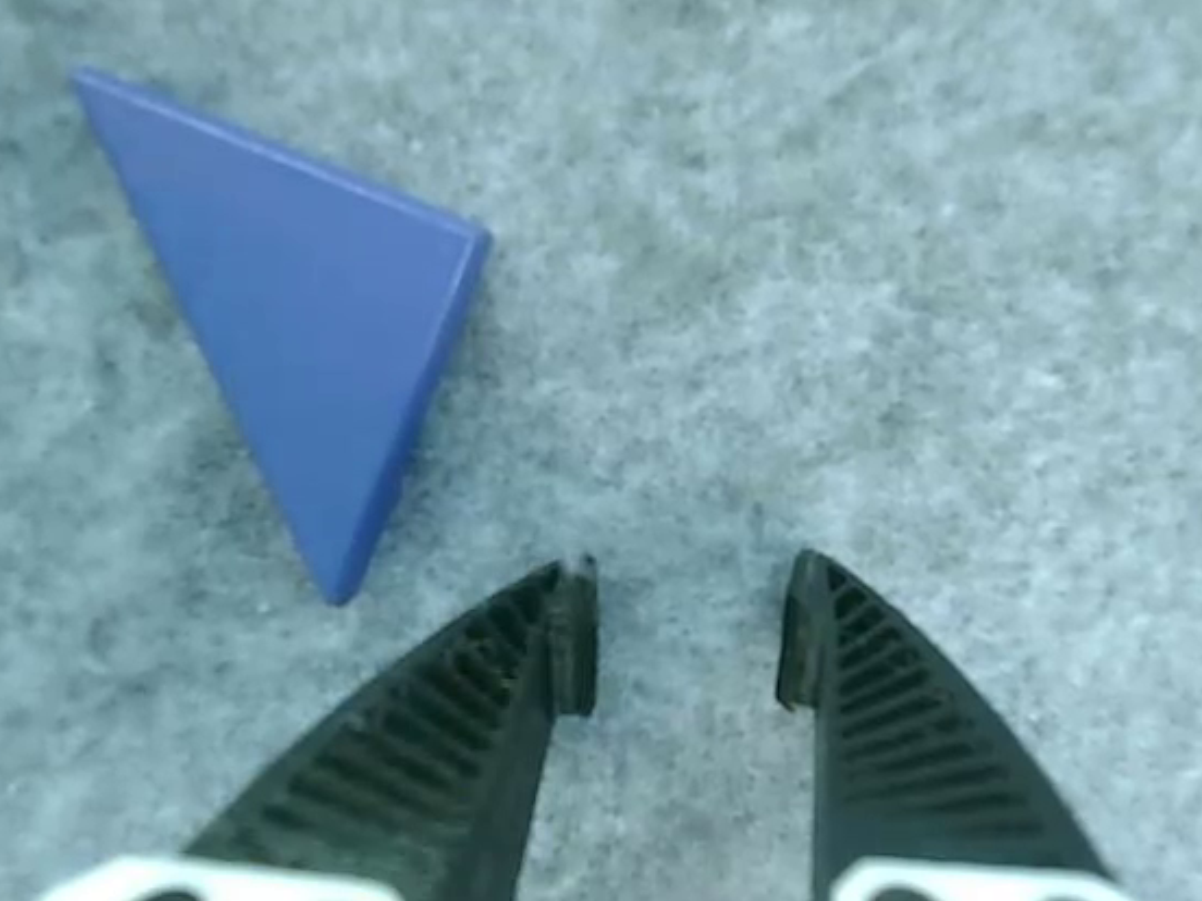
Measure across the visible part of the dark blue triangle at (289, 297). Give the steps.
Actual size ≈ 3.1 cm
Opposite edges: (198, 343), (454, 217)
Apparent size = √((454 − 198)² + (343 − 217)²) = 285 px
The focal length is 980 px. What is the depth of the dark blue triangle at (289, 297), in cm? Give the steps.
Depth = focal length × actual size ÷ apparent size = 980 × 3.1 ÷ 285 = 10.7 cm
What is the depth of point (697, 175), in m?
0.11
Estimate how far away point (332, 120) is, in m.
0.11
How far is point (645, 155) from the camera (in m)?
0.11
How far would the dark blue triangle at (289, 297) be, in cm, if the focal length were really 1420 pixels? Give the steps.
Depth = focal length × actual size ÷ apparent size = 1420 × 3.1 ÷ 285 = 15.4 cm
